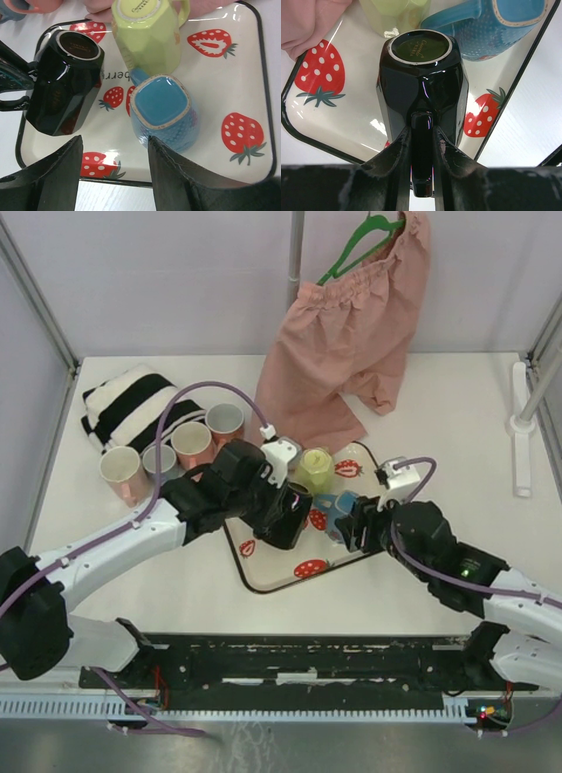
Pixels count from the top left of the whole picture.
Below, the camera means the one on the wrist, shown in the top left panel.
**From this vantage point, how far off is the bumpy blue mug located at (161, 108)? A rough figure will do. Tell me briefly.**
About 19 cm.

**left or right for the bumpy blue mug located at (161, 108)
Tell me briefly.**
Right for the bumpy blue mug located at (161, 108).

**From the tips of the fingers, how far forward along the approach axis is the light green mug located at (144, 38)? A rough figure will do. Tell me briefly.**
Approximately 12 cm.

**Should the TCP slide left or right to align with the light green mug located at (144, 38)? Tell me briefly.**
The light green mug located at (144, 38)? right.

